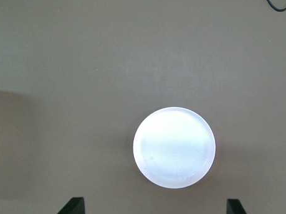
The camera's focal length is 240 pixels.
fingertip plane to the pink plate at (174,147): 38.3 cm.
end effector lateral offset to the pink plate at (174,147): Right by 1.6 cm.
